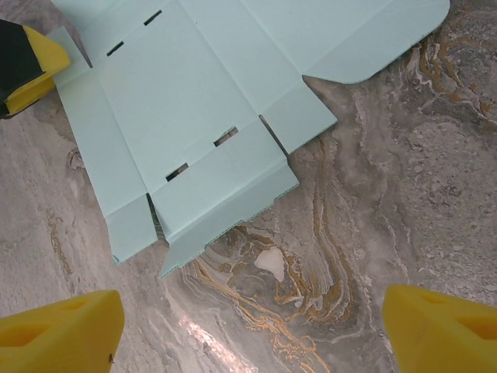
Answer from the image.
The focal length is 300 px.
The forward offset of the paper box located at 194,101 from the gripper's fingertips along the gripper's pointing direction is 178 mm.
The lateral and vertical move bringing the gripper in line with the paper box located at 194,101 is 44 mm left and 31 mm up.
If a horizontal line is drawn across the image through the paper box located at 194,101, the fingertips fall below it.
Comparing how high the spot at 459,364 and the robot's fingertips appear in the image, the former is lower.
